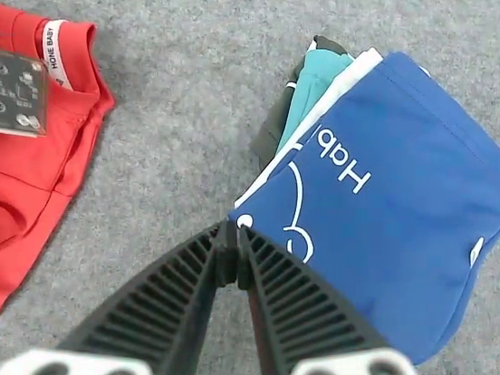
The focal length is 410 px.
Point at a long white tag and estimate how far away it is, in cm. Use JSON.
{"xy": [52, 53], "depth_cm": 26.9}
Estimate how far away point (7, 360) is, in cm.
26.0
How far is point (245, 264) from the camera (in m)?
0.117
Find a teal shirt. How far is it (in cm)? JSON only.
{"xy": [323, 64], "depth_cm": 32.3}
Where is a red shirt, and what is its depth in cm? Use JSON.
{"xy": [22, 179], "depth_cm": 27.3}
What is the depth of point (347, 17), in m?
0.378
